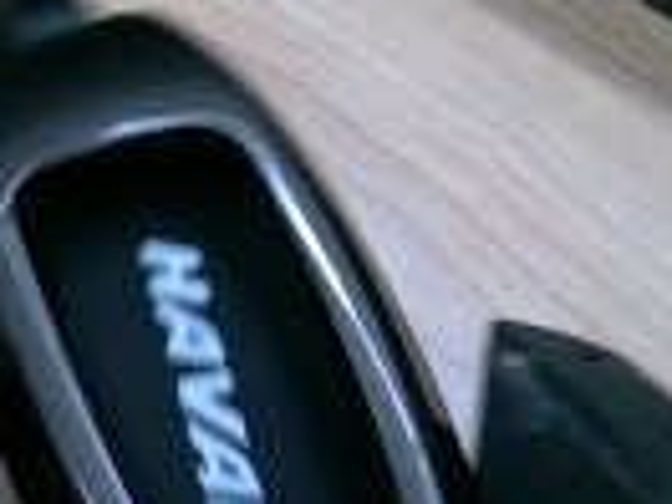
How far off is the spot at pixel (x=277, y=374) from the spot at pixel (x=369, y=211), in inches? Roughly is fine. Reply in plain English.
It's about 2 inches.

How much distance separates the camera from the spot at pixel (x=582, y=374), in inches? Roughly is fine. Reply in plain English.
About 3 inches.

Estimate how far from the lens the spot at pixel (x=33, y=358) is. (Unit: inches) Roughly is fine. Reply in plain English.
About 4 inches.

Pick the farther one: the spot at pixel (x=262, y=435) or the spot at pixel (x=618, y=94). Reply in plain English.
The more distant is the spot at pixel (x=618, y=94).

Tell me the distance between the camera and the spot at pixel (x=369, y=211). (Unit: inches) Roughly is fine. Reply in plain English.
Looks like 5 inches.

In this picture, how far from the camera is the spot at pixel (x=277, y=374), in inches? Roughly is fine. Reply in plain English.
Somewhere near 4 inches.

